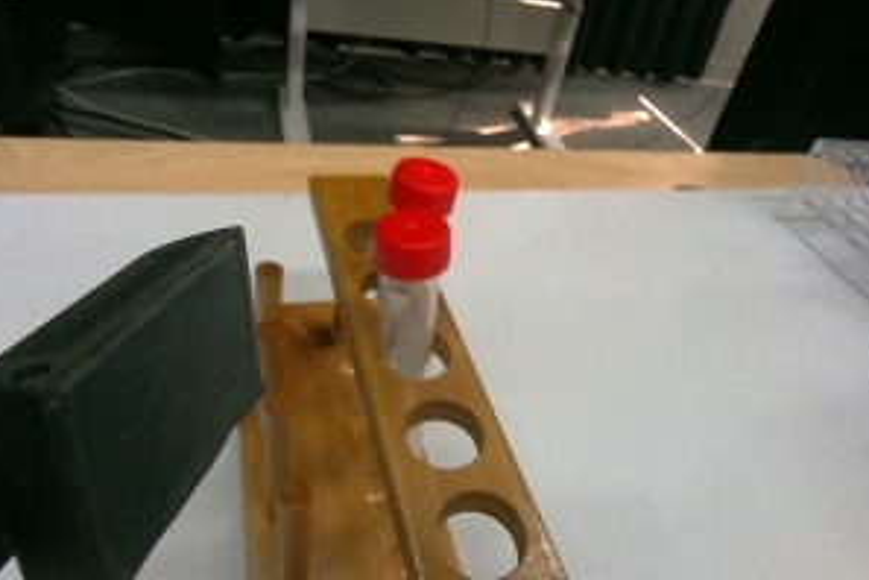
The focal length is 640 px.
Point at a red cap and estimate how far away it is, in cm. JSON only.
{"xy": [414, 232], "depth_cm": 17.0}
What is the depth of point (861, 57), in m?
1.425
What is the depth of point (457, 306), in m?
0.350
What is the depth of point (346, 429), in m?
0.251
